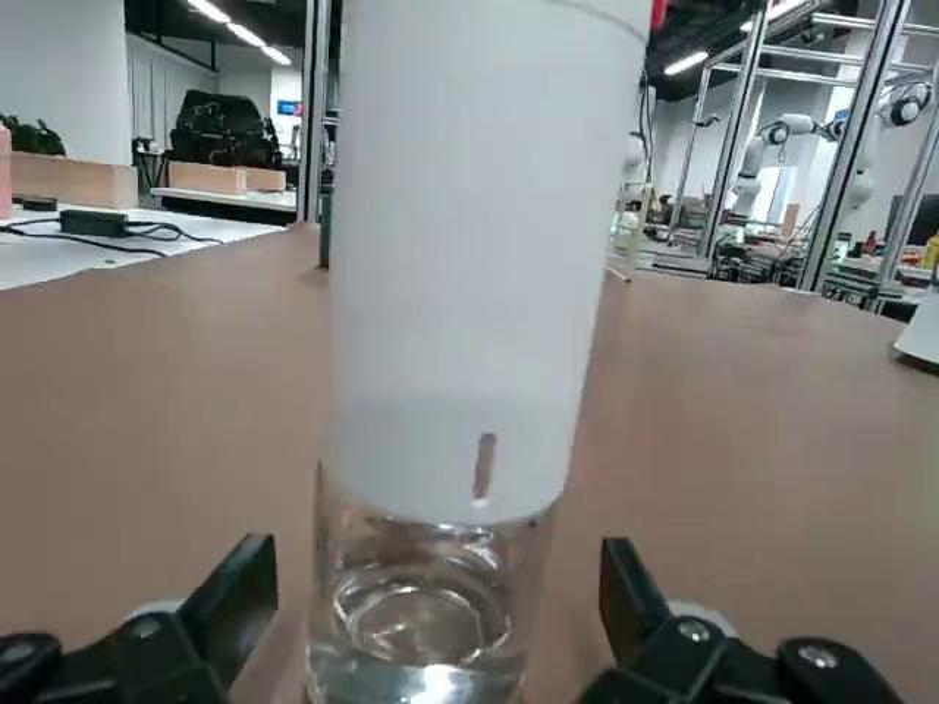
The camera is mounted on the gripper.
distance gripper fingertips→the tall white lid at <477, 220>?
I estimate 94 millimetres.
